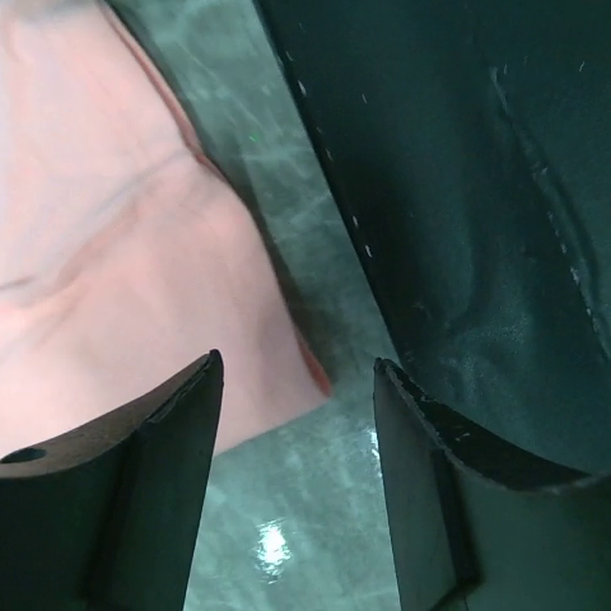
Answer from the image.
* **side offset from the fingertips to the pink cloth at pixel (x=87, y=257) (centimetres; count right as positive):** -9.3
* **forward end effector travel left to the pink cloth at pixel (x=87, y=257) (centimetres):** 6.9
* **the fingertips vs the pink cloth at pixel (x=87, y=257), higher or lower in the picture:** lower
